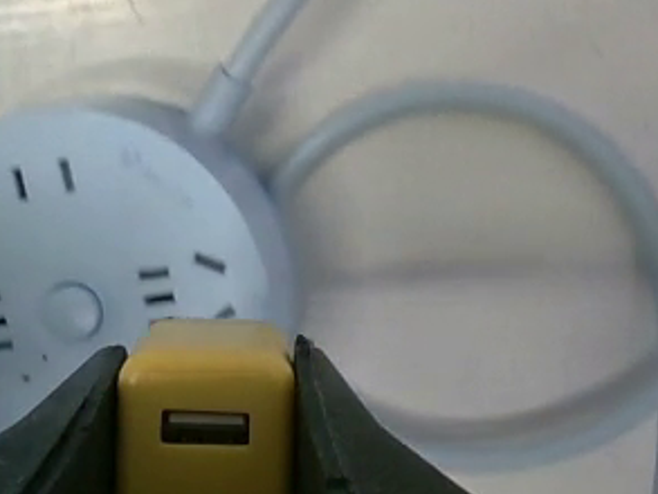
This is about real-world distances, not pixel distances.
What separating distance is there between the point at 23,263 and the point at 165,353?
0.345 feet

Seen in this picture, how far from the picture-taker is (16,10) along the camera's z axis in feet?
0.751

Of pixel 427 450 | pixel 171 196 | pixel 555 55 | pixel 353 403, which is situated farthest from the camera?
pixel 427 450

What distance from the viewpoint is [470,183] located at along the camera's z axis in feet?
0.763

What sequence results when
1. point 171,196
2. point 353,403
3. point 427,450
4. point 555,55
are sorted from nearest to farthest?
point 353,403 → point 171,196 → point 555,55 → point 427,450

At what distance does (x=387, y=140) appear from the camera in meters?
0.231

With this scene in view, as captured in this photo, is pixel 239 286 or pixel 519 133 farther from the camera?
pixel 519 133

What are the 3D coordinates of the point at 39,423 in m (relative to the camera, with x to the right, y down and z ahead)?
(-0.034, 0.021, 0.101)

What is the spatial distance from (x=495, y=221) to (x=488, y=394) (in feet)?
0.157

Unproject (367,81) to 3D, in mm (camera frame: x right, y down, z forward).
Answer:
(9, -42, 229)

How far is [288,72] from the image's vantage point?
0.752 ft

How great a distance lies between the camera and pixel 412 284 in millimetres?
239

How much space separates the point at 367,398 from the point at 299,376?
0.401 ft

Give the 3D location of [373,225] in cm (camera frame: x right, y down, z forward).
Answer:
(1.1, -0.6, 23.6)

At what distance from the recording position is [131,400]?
0.116 meters

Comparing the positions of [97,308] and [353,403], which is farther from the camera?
[97,308]

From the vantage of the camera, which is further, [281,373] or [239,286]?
[239,286]

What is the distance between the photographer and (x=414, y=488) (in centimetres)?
8.5

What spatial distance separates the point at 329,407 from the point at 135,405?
0.026 meters

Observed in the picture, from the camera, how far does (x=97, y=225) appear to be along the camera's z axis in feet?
0.686

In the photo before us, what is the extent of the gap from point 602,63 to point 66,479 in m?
0.182

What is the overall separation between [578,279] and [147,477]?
0.559 ft

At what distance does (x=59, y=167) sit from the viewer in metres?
0.207
